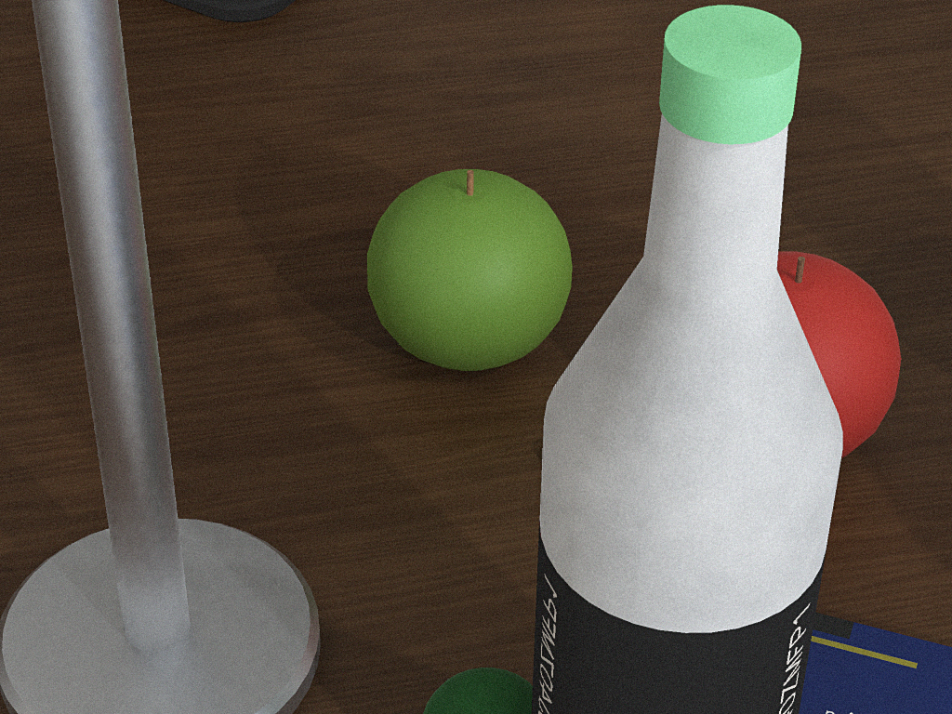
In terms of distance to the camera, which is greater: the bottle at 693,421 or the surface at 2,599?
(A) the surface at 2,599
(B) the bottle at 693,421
A
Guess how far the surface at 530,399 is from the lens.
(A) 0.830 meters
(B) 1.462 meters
A
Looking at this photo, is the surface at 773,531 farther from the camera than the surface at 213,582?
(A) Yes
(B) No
B
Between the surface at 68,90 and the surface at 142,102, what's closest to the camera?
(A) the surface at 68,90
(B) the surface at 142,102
A
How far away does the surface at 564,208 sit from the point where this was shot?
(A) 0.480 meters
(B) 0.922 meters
B
